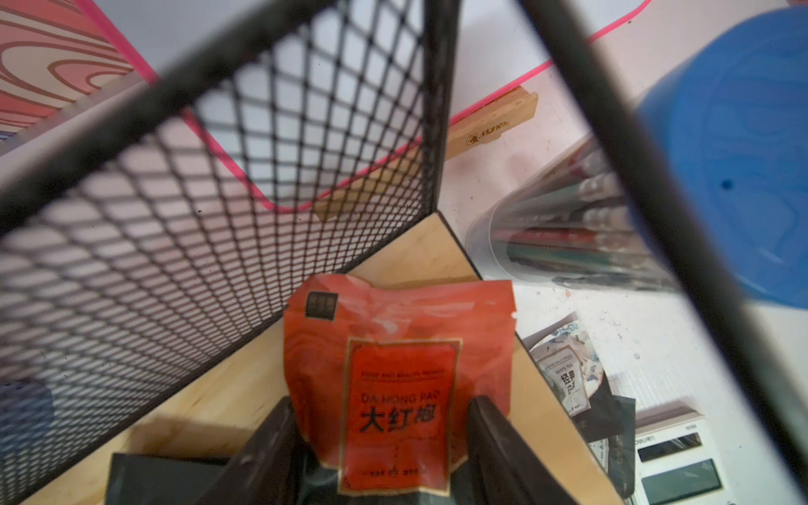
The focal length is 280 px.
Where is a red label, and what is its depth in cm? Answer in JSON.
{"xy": [394, 460], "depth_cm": 7.9}
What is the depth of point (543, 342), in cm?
25.2
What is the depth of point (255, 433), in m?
0.069
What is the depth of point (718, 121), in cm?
6.5
